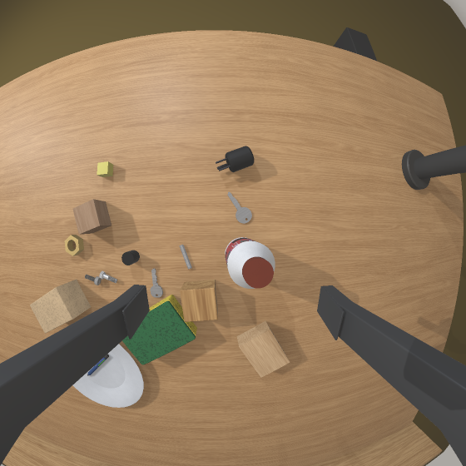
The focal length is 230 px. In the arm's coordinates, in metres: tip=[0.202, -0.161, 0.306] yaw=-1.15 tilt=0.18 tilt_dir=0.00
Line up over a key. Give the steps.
Key: at (240, 210)
Going straight down, the gripper lands at: (221, 246)
Gap right in the image ≈ 0.030 m
Gap up in the image ≈ 0.057 m
Image right, in the arm's axes = (cos(yaw), sin(yaw)) = (cos(-1.15), sin(-1.15)) = (0.408, -0.913)
Image up, in the arm's axes = (-sin(yaw), cos(yaw)) = (0.913, 0.408)
Move = gap right × image right + gap up × image up = 0.030 × (0.408, -0.913) + 0.057 × (0.913, 0.408) = (0.064, -0.004) m
Target = tip + move = (0.202, -0.161) + (0.064, -0.004) = (0.266, -0.165) m
Distance to move = √(0.064² + (-0.004)²) = 0.064 m
Lined up already (within 0.02 m)? 0.064 ≥ 0.02, so no
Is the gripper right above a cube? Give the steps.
Cube: at (199, 300)
Going straight down, the gripper lands at: (221, 246)
Gap right in the image ≈ -0.033 m
Gap up in the image ≈ -0.073 m
Image right, in the arm's axes = (cos(yaw), sin(yaw)) = (cos(-1.15), sin(-1.15)) = (0.408, -0.913)
Image up, in the arm's axes = (-sin(yaw), cos(yaw)) = (0.913, 0.408)
Move = gap right × image right + gap up × image up = -0.033 × (0.408, -0.913) + (-0.073) × (0.913, 0.408) = (-0.080, 0.000) m
Target = tip + move = (0.202, -0.161) + (-0.080, 0.000) = (0.122, -0.161) m
Distance to move = √((-0.080)² + 0.000²) = 0.080 m
Lined up (within 0.02 m)? 0.080 ≥ 0.02, so no
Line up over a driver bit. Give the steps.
Driver bit: at (185, 256)
Going straight down, the gripper lands at: (221, 246)
Gap right in the image ≈ -0.055 m
Gap up in the image ≈ -0.016 m
Image right, in the arm's axes = (cos(yaw), sin(yaw)) = (cos(-1.15), sin(-1.15)) = (0.408, -0.913)
Image up, in the arm's axes = (-sin(yaw), cos(yaw)) = (0.913, 0.408)
Move = gap right × image right + gap up × image up = -0.055 × (0.408, -0.913) + (-0.016) × (0.913, 0.408) = (-0.037, 0.044) m
Target = tip + move = (0.202, -0.161) + (-0.037, 0.044) = (0.165, -0.117) m
Distance to move = √((-0.037)² + 0.044²) = 0.057 m
Lined up already (within 0.02 m)? 0.057 ≥ 0.02, so no
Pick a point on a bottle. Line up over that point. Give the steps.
Bottle: at (253, 267)
Going straight down, the gripper lands at: (221, 246)
Gap right in the image ≈ 0.028 m
Gap up in the image ≈ -0.007 m
Image right, in the arm's axes = (cos(yaw), sin(yaw)) = (cos(-1.15), sin(-1.15)) = (0.408, -0.913)
Image up, in the arm's axes = (-sin(yaw), cos(yaw)) = (0.913, 0.408)
Move = gap right × image right + gap up × image up = 0.028 × (0.408, -0.913) + (-0.007) × (0.913, 0.408) = (0.005, -0.028) m
Target = tip + move = (0.202, -0.161) + (0.005, -0.028) = (0.207, -0.189) m
Distance to move = √(0.005² + (-0.028)²) = 0.028 m
Lined up already (within 0.02 m)? 0.028 ≥ 0.02, so no
